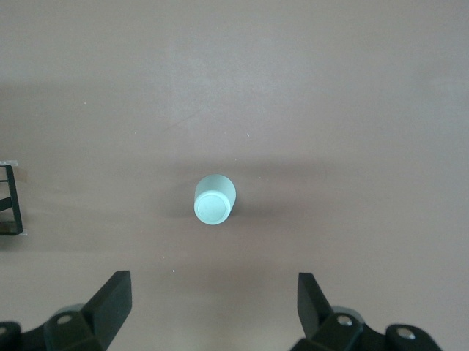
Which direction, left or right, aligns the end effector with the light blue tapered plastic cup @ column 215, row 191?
Left.
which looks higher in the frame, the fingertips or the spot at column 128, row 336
The fingertips.
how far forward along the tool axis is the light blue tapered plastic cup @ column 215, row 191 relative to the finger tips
275 mm.
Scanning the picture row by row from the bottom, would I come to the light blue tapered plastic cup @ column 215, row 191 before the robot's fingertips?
No.
